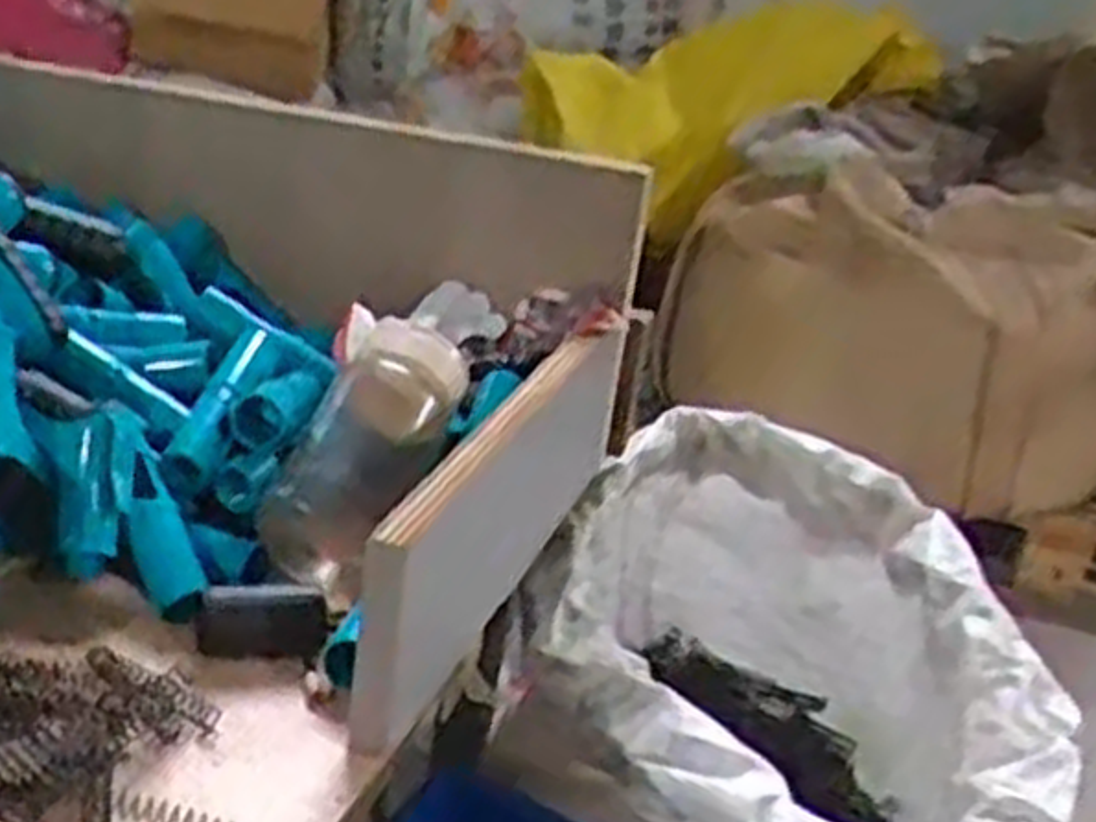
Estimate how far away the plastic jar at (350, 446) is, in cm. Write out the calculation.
Opposite edges: (438, 331), (290, 581)
True size ≈ 16.2 cm
Size in the image = √((438 - 290)² + (581 - 331)²) = 291 px
Focal length ≈ 1400 px
Distance = focal length × true size / size in the image = 1400 × 16.2 / 291 = 77.9 cm
